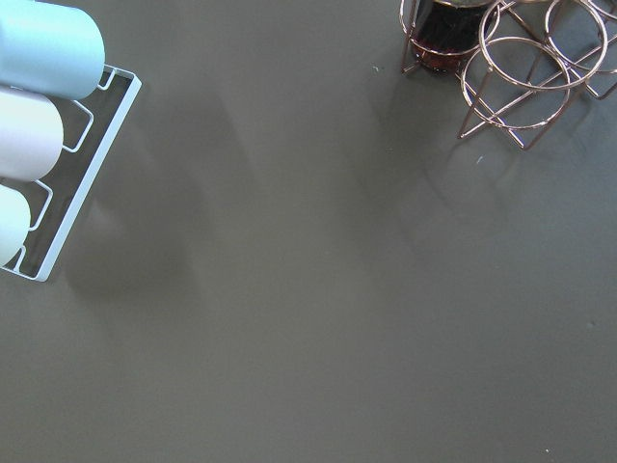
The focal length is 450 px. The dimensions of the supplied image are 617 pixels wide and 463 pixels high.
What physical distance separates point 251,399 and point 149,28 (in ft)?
1.316

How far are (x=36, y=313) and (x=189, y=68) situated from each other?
0.941 feet

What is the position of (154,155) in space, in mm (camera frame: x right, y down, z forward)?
(-155, -79, 450)

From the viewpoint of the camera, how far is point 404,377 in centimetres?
37.7

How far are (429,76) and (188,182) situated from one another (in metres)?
0.259

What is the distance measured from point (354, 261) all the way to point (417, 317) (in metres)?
0.073

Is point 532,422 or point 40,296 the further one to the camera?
point 40,296

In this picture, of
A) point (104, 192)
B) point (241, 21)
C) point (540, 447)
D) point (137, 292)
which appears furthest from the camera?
point (241, 21)

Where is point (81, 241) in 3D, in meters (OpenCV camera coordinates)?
(-0.221, 0.007, 0.435)

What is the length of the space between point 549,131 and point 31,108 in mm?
448

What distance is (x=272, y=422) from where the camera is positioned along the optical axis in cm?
37.8

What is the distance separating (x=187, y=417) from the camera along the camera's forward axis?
1.264ft

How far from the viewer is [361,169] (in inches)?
16.77

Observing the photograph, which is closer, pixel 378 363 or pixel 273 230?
pixel 378 363

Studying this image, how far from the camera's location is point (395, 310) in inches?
15.39

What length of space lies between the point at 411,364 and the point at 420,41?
28.7 centimetres

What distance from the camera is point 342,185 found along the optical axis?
424mm

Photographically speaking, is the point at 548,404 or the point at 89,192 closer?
the point at 548,404

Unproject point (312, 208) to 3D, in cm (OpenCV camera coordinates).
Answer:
(0.4, -2.4, 42.1)

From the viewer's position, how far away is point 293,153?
0.436 m

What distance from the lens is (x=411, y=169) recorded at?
421 mm

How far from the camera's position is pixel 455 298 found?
0.388 metres

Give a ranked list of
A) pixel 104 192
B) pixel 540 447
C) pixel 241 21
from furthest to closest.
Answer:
pixel 241 21
pixel 104 192
pixel 540 447
